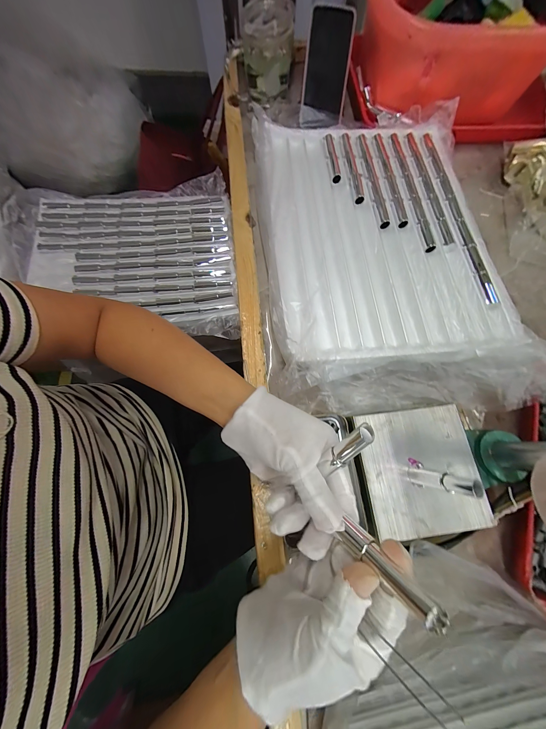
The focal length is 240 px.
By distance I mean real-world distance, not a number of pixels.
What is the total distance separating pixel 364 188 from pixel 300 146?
0.142 metres

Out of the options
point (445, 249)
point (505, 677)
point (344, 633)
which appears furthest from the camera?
point (445, 249)

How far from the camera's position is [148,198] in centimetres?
58.5

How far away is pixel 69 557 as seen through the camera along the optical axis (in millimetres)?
198

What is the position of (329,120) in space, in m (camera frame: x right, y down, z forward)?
(0.104, -0.445, 0.446)

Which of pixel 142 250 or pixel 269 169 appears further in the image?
pixel 142 250

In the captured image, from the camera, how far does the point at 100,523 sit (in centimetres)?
22.3

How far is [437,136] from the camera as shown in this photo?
17.04 inches

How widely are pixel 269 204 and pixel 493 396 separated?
40.4 centimetres

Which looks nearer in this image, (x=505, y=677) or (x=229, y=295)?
(x=505, y=677)

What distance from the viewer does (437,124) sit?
435 millimetres

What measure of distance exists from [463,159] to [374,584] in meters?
0.692

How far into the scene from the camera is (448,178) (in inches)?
16.06

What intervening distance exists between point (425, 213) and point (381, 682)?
0.578 meters

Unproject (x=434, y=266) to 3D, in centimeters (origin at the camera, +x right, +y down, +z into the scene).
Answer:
(23.6, -14.2, 35.6)

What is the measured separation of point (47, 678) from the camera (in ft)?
0.549

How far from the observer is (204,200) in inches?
23.22

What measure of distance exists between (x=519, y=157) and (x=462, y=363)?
43.8 centimetres

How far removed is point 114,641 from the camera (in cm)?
26.8

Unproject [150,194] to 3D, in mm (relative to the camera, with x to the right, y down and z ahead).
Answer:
(-297, -412, 591)

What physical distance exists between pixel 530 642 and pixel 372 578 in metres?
0.244

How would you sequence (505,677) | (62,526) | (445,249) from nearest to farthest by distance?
(62,526), (505,677), (445,249)
